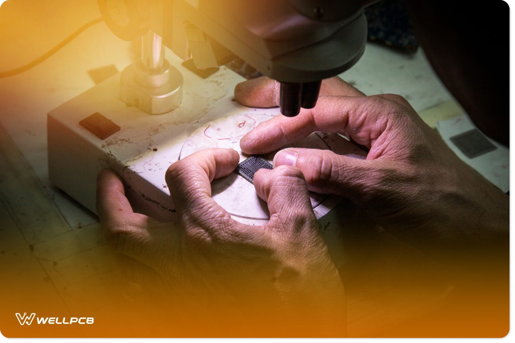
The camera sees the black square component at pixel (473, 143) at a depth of 46 centimeters.
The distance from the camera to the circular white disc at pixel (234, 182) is 36 centimeters.
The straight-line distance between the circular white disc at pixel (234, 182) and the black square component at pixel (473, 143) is 17 centimeters.
